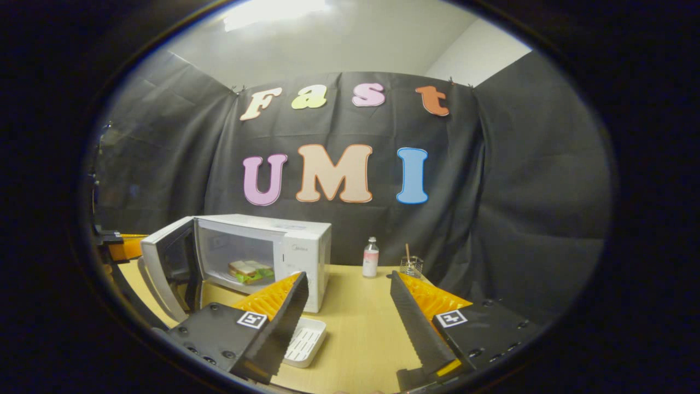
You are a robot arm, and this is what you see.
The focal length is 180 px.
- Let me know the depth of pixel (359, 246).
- about 0.818 m
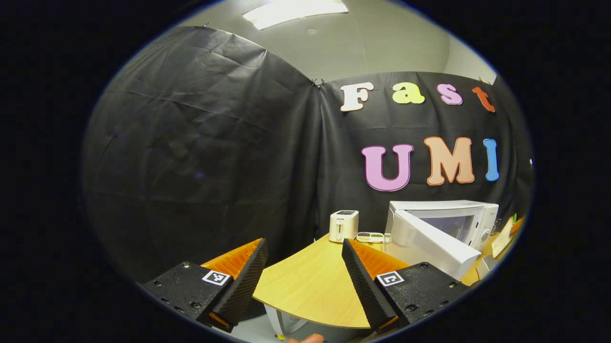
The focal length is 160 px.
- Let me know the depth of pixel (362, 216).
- about 0.834 m
